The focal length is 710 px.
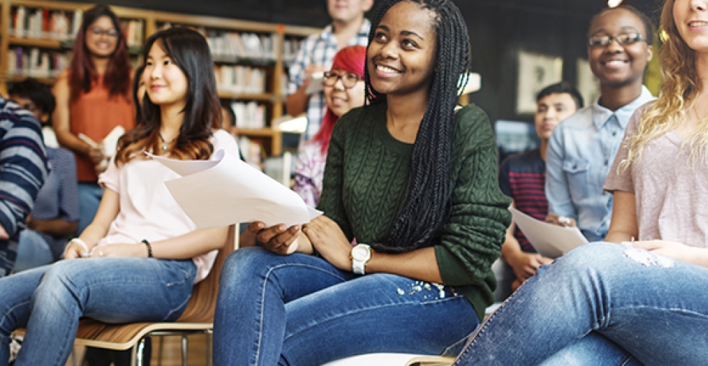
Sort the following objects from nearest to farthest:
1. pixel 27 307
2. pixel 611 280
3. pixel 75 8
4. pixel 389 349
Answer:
1. pixel 611 280
2. pixel 389 349
3. pixel 27 307
4. pixel 75 8

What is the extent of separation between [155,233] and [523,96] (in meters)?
4.93

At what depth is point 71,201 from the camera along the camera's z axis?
107 inches

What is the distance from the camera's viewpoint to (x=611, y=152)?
231cm

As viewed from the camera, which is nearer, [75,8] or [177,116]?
[177,116]

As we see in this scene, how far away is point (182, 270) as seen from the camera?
1993mm

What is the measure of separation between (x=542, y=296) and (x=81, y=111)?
8.68 ft

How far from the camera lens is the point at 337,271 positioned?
1.66m

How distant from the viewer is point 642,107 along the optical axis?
1746 mm

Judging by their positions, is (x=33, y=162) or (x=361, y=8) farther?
(x=361, y=8)

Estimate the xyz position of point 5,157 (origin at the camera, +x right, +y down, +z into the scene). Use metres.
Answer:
(-1.13, -0.08, 2.26)

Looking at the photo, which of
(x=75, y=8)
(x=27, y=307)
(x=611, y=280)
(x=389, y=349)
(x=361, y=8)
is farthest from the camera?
(x=75, y=8)

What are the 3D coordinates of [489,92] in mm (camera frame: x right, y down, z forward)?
(1202, -805, 6345)

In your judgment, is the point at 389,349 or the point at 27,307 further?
the point at 27,307

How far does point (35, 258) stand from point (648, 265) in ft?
7.12

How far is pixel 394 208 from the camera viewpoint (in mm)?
1670

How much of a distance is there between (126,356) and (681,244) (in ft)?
6.11

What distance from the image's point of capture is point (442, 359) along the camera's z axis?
155 centimetres

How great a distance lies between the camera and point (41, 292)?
1.69 metres

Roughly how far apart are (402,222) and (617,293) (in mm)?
508

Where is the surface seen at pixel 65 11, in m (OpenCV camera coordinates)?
(-2.65, -1.57, 6.42)

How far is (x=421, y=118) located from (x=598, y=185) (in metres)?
0.88

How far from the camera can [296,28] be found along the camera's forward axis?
7158 mm
